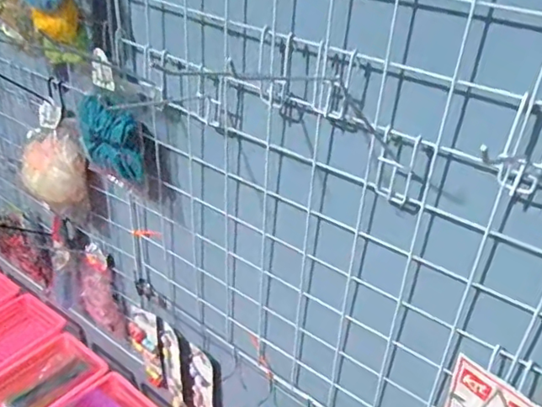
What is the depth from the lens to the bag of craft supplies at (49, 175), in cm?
76.1
